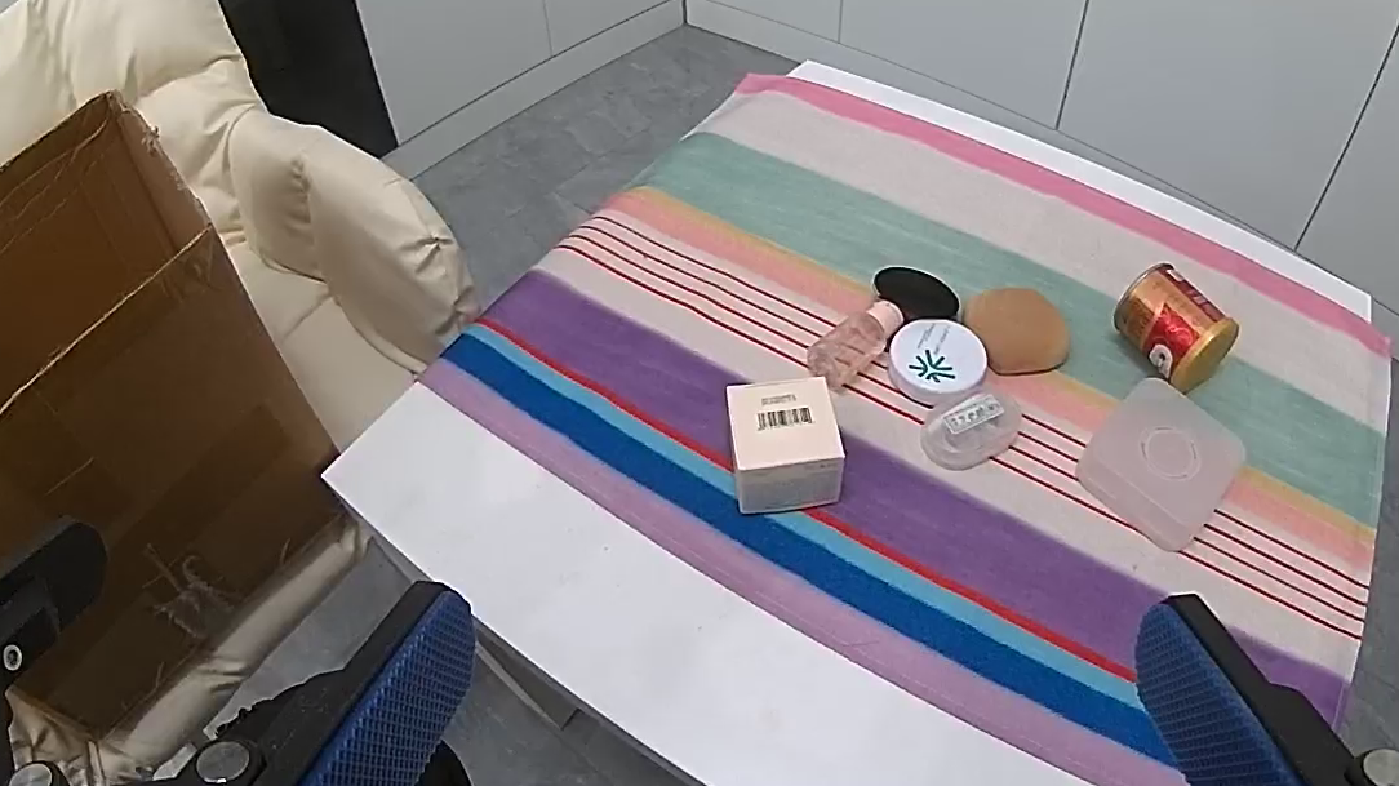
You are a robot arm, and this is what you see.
Query: Would you mind estimating how wide the barcode box is (cm)? Format: JSON
Result: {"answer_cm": 5.2}
Query: please estimate depth for the striped cloth
Give it in cm. Format: JSON
Result: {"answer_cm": 37.8}
Query: Need depth of the barcode box from the camera. Give it in cm. Format: JSON
Result: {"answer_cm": 38.3}
